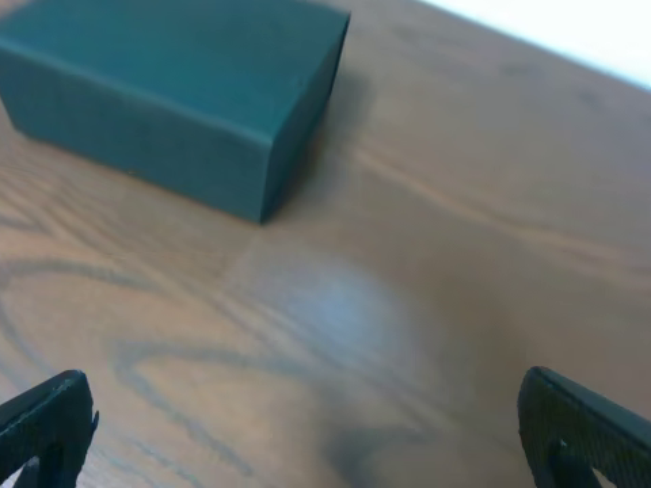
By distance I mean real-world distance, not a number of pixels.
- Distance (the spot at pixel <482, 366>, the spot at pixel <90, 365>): 24.3 centimeters
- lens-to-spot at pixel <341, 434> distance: 25.2 centimeters
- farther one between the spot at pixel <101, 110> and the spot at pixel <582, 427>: The spot at pixel <101, 110>
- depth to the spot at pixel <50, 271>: 26.9 centimeters
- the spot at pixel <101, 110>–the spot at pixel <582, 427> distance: 29.1 centimeters
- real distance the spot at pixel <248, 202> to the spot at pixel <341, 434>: 15.8 centimeters
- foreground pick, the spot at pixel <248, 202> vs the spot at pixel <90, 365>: The spot at pixel <90, 365>
